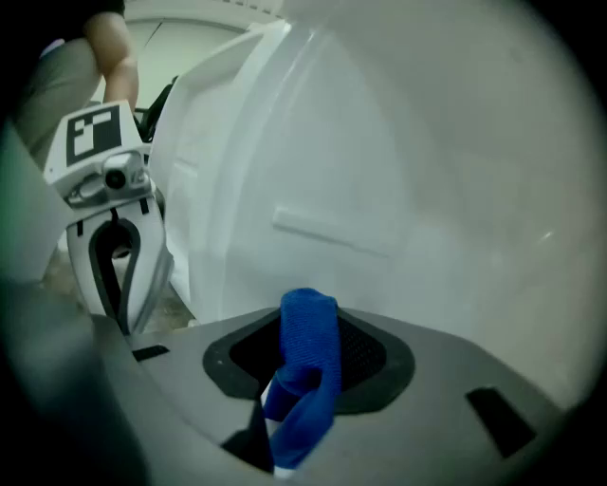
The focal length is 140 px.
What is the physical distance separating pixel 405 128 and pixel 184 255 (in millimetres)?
352

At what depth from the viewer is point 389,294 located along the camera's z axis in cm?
15.1

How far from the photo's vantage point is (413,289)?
0.430ft

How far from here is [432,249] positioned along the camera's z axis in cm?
12.1

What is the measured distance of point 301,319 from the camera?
80mm

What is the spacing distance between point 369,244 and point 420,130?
12.4cm

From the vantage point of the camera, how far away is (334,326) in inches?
3.24

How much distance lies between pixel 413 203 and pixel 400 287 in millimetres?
94

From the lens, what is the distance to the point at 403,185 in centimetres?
11.5

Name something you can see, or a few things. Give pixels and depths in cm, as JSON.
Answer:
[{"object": "blue cloth", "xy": [308, 332], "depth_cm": 7.4}, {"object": "white cabinet", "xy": [378, 189], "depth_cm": 11.3}]

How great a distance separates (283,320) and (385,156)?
0.147 meters

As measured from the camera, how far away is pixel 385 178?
110mm

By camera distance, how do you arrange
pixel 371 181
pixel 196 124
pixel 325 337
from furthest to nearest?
pixel 196 124 → pixel 371 181 → pixel 325 337

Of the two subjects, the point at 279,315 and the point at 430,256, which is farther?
the point at 430,256

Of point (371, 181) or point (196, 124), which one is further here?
point (196, 124)

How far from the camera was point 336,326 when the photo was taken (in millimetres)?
83

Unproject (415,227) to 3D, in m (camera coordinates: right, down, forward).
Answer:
(0.124, -0.014, 0.137)

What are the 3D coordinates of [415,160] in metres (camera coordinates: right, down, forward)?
(0.106, -0.076, 0.106)
